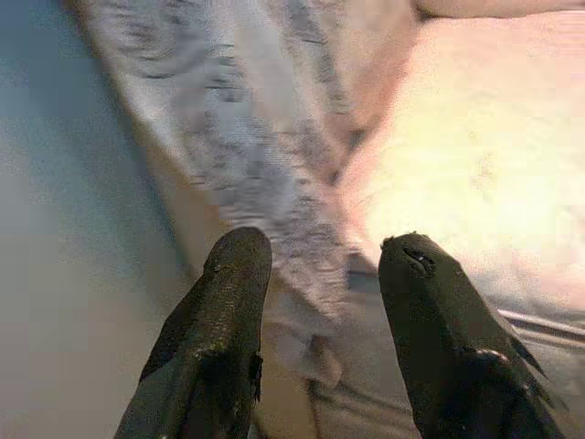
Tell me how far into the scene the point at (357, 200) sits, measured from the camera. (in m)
Roughly 0.509 m.
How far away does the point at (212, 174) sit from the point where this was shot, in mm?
It's 308 mm away.
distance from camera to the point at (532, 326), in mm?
Roughly 418 mm.
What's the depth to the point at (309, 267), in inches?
14.9 in or so.
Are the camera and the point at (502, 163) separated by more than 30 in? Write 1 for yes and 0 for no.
0
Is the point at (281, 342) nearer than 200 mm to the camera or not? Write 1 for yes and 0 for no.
0
